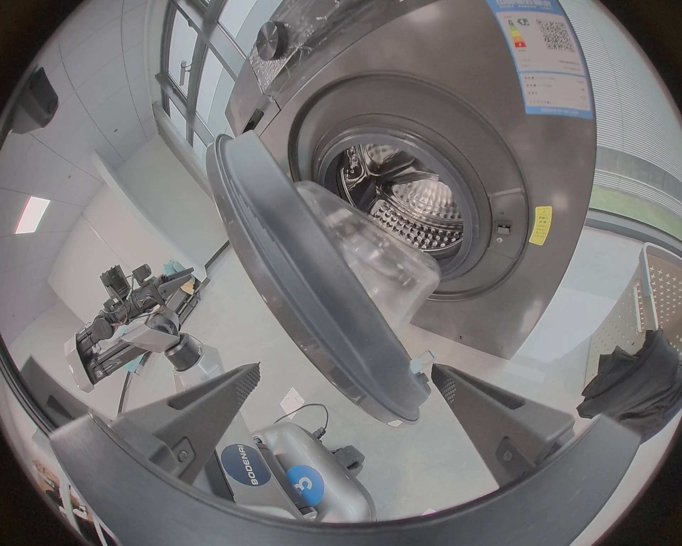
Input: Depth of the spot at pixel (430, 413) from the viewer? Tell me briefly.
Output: About 416 millimetres from the camera.
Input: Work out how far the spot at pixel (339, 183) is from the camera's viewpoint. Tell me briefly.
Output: About 392 millimetres from the camera.
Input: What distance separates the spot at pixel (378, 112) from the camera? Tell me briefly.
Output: About 171 millimetres.
